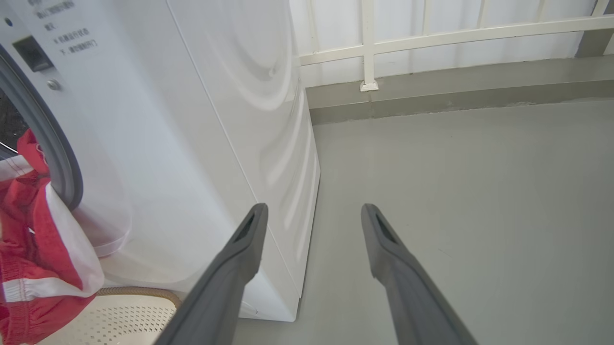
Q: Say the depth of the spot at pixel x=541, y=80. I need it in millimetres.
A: 792 mm
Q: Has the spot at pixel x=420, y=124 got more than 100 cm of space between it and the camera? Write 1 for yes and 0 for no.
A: 0
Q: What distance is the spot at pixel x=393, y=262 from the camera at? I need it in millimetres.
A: 71 mm
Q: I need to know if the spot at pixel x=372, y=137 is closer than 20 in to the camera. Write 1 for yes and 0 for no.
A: 0
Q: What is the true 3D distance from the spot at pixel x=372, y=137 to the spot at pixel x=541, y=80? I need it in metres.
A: 0.622 m
